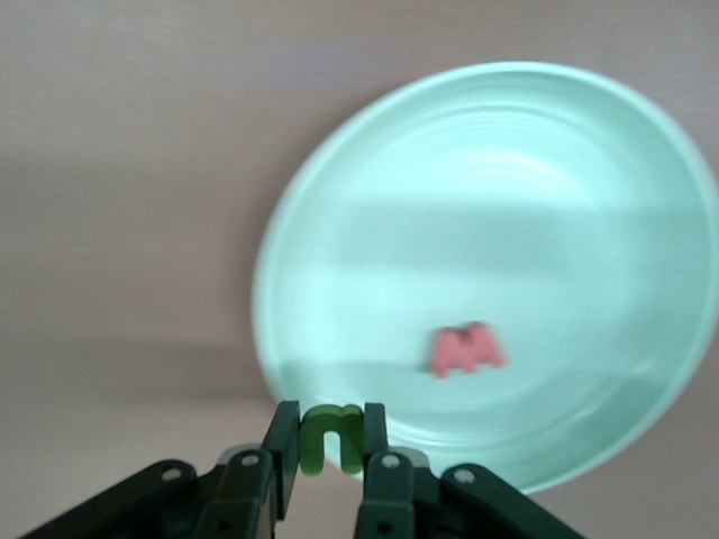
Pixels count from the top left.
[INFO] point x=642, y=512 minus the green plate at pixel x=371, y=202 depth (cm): 7.5
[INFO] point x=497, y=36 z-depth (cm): 17.8
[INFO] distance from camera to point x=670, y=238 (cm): 19.1
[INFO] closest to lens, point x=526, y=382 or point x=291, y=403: point x=291, y=403
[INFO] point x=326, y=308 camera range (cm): 19.8
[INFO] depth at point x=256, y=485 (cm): 10.7
